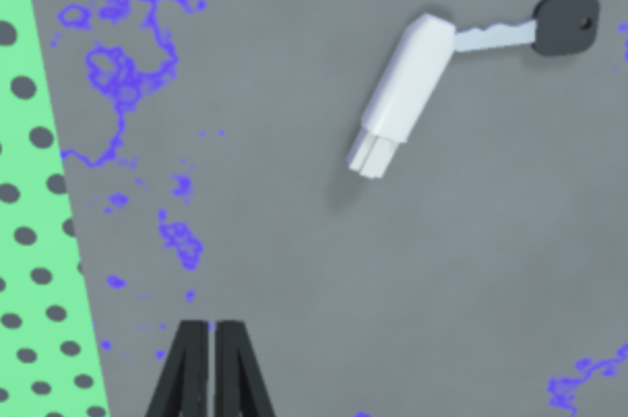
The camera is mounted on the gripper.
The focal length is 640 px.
> by how far is the key located at <544, 27> above or below the gripper axis in the wrist cam image
Use mm.
12mm up
> tool tip to the plug located at <401, 93>, distance please
Use mm.
approx. 128mm
> How much further along its pointing direction must the tool tip go to reach the level of the key located at <544, 27> (mm)?
approx. 123mm
> Along the line the hand is pointing, how far ahead of the fingertips does the point at <222, 201> lie (mm)?
approx. 125mm
> Must the jaws be moved left so they line up with the key located at <544, 27>?
no
